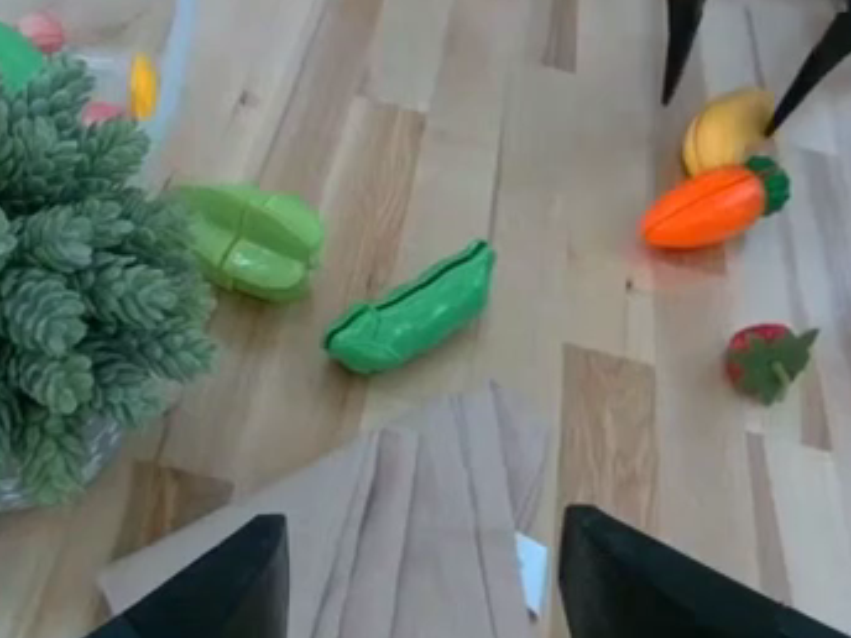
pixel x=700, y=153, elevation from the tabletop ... 1.8cm
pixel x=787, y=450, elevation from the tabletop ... 0.0cm
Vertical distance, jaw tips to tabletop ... 18.8cm
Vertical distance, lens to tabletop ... 28.7cm
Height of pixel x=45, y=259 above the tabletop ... 11.6cm
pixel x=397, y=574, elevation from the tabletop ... 2.0cm
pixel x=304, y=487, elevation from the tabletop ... 2.8cm
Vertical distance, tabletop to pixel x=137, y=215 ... 10.3cm
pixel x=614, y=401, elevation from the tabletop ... 0.0cm
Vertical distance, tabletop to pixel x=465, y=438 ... 2.1cm
